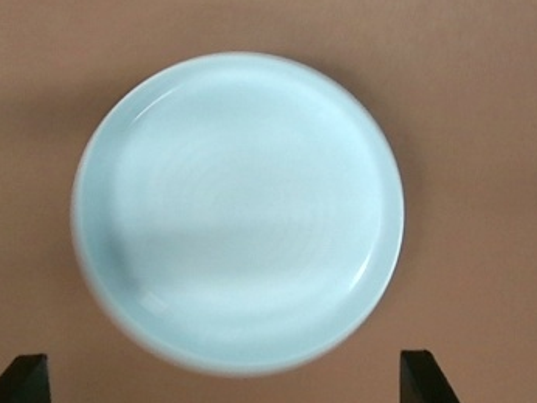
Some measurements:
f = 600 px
how much further does the gripper need to advance to be level with the plate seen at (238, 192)
[meters] A rough figure will do. Reply in plain English.
Close to 0.19 m.
In the wrist cam, what up/down offset separates the end effector's pointing axis from the plate in meters? A rough figure will do. Reply in plain English.
Should be 0.01 m up.
